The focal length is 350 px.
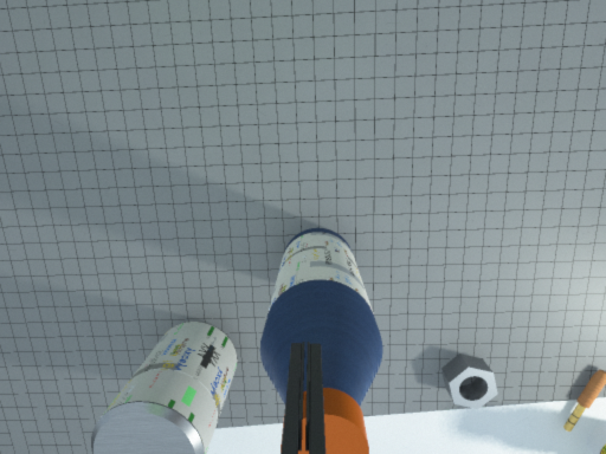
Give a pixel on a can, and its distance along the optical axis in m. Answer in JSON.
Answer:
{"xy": [171, 396], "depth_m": 0.229}

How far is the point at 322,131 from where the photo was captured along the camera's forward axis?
0.922 feet

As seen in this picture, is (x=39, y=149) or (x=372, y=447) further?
(x=372, y=447)

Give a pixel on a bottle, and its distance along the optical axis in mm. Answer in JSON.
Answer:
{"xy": [330, 320], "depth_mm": 157}

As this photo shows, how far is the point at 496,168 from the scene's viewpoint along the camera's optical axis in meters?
0.284

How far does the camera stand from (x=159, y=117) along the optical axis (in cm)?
28.2

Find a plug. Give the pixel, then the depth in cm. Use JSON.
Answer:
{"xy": [586, 397], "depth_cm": 32.1}

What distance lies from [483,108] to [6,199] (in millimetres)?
400

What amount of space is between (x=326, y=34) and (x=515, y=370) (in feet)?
1.100

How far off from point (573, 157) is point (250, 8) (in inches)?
10.86

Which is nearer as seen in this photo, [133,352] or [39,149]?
[39,149]

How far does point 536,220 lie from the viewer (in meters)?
0.293

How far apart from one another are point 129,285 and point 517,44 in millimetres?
371

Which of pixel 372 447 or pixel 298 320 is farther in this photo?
pixel 372 447

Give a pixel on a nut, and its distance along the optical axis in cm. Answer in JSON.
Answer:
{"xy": [474, 389], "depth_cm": 32.3}

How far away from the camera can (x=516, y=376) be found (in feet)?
1.075

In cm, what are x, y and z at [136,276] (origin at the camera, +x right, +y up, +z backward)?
(-14.8, -4.4, -31.5)

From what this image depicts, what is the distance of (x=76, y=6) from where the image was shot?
0.869ft

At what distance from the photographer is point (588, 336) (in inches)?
12.44

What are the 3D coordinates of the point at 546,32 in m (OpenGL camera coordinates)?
(0.179, 0.143, -0.260)

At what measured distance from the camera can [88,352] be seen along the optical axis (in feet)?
1.100
